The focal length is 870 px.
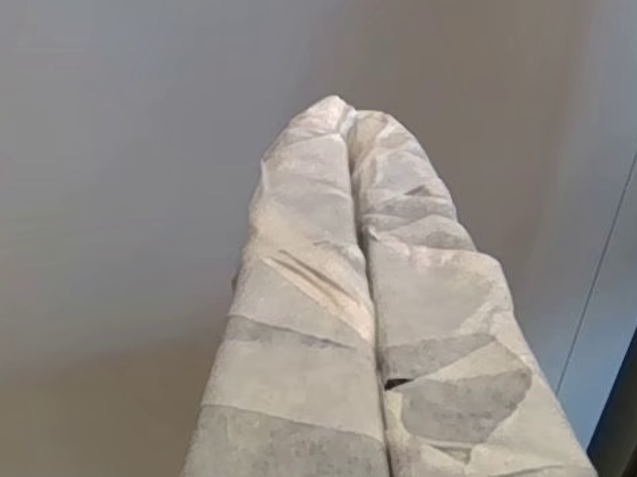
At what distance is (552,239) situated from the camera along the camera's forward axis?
0.608 meters

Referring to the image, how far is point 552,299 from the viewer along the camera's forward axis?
26.42 inches

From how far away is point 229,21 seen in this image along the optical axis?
375 mm

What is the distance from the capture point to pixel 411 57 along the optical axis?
429 millimetres

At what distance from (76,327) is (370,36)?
0.227 m

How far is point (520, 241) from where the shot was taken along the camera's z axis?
23.21 inches

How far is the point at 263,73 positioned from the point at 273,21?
0.028 m

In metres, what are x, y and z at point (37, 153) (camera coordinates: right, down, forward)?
(-0.129, -0.039, 0.389)

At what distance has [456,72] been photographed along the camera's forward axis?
447 mm

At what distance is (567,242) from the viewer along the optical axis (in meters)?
0.619

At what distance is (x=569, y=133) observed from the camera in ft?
1.726

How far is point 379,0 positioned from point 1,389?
0.997ft

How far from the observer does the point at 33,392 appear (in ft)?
1.657

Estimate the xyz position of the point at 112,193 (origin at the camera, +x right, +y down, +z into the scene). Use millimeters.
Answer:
(-102, -23, 421)

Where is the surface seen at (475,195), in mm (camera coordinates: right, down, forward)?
(95, -27, 531)
